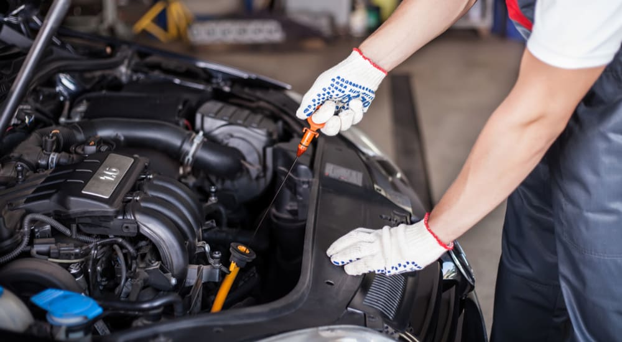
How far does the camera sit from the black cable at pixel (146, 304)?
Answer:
140.9 cm
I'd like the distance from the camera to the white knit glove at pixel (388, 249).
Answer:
150.8 cm
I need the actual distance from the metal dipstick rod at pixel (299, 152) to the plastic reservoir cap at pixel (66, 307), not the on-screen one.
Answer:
53.7 cm
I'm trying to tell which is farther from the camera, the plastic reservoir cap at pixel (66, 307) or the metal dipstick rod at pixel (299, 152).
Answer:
the metal dipstick rod
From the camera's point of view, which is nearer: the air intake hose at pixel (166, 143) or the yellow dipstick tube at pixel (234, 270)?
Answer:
the yellow dipstick tube
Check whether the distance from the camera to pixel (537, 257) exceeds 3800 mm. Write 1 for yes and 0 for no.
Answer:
0
